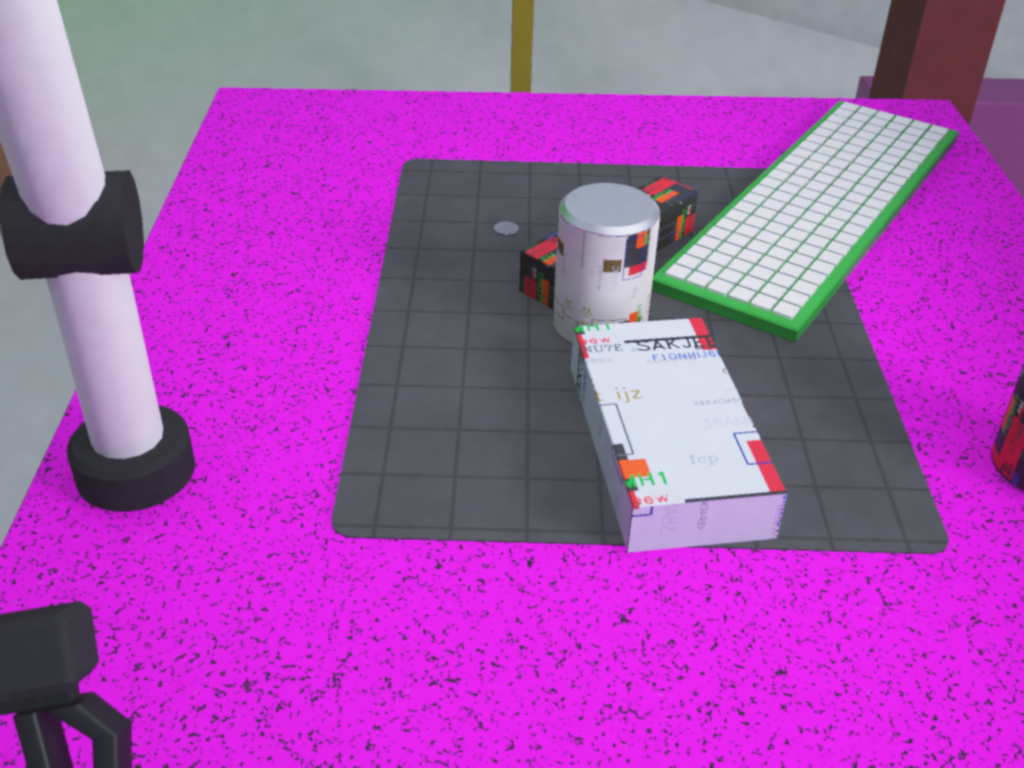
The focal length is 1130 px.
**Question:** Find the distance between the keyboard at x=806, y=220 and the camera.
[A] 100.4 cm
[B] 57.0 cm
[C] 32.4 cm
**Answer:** [A]

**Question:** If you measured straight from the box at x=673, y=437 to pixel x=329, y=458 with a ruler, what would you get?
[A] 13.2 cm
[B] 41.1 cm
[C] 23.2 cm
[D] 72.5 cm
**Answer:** [C]

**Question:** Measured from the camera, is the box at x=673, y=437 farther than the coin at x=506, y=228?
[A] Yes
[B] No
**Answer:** [B]

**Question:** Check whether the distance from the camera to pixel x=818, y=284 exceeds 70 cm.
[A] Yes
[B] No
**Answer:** [A]

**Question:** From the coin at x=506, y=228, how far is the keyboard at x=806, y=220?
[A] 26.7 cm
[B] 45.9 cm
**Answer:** [A]

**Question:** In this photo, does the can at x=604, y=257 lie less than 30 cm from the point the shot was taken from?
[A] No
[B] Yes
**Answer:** [A]

